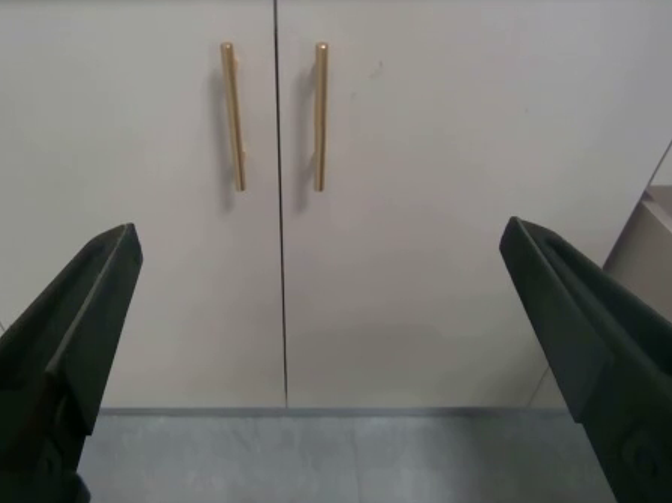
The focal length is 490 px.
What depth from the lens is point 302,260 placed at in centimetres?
56.2

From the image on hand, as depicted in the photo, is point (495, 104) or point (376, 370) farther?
point (376, 370)

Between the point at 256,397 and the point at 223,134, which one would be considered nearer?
the point at 223,134

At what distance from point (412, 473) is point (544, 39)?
660mm

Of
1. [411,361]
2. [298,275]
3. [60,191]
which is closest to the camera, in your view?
[60,191]

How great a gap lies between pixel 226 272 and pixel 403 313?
9.27 inches

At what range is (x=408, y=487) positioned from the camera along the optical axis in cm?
78.8

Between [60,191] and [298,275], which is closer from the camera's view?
[60,191]

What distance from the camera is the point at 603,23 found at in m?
0.425

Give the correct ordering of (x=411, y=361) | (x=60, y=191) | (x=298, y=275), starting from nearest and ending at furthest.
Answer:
1. (x=60, y=191)
2. (x=298, y=275)
3. (x=411, y=361)

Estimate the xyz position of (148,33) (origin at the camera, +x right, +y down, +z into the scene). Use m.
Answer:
(-0.153, -0.177, 0.384)

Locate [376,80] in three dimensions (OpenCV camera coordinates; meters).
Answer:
(0.034, -0.149, 0.432)

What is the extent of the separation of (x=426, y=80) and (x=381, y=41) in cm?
5.5

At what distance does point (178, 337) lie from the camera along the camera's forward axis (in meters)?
0.630

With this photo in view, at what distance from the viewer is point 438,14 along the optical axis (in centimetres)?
40.2

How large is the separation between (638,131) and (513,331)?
30.1 cm

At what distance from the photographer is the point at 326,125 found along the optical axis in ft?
1.490

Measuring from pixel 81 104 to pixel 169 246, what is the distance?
17.5 cm

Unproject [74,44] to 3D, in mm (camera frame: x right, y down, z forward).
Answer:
(-216, -171, 383)

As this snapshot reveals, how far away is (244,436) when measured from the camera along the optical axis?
2.691ft

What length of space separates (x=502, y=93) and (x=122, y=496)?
76.6 cm

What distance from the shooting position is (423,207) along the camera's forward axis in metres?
0.532

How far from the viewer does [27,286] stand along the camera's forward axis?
0.550m
